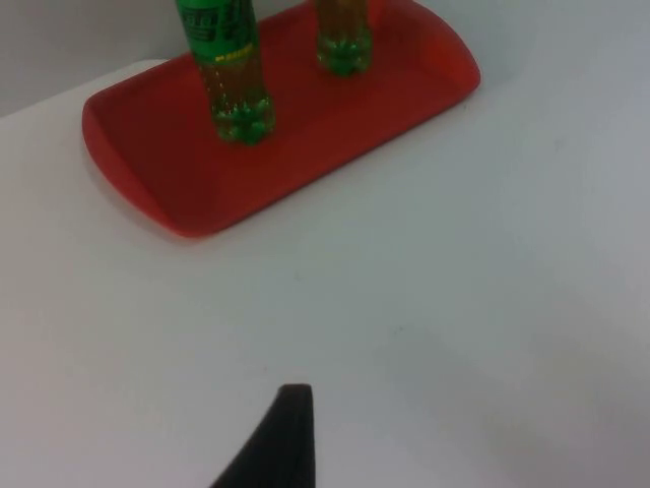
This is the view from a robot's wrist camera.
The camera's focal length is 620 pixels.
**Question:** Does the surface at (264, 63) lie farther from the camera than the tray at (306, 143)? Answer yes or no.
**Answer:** Yes

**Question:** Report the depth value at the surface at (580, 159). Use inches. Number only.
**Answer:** 22.1

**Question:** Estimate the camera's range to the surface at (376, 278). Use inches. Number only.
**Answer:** 19.6

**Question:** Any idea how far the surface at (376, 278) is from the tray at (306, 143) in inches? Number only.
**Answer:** 6.9

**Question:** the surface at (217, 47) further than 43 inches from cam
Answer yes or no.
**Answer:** No

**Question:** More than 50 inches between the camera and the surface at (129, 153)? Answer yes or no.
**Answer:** No

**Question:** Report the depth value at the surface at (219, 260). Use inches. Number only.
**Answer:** 20.6

